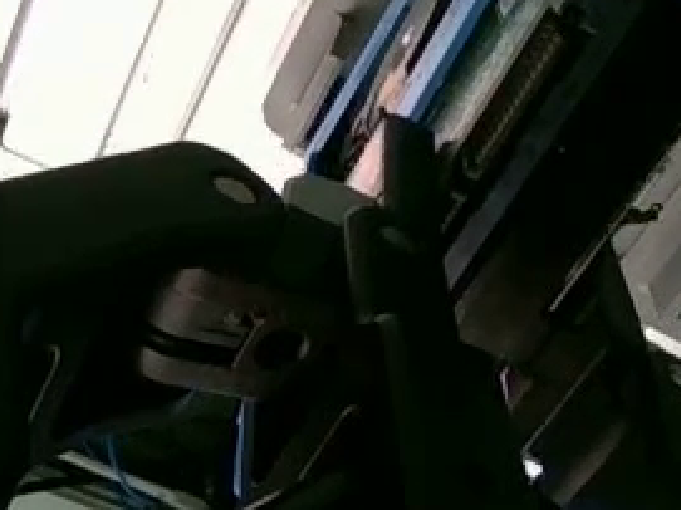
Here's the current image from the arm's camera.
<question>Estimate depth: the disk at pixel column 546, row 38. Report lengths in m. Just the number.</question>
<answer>0.134</answer>
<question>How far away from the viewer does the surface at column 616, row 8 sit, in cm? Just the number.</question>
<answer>12.7</answer>
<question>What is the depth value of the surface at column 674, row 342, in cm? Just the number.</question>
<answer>36.7</answer>
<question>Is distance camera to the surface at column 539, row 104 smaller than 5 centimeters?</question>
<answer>No.</answer>
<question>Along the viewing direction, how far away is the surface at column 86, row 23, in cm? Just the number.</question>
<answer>33.4</answer>
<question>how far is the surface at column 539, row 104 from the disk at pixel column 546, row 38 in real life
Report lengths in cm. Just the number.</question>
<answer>0.9</answer>
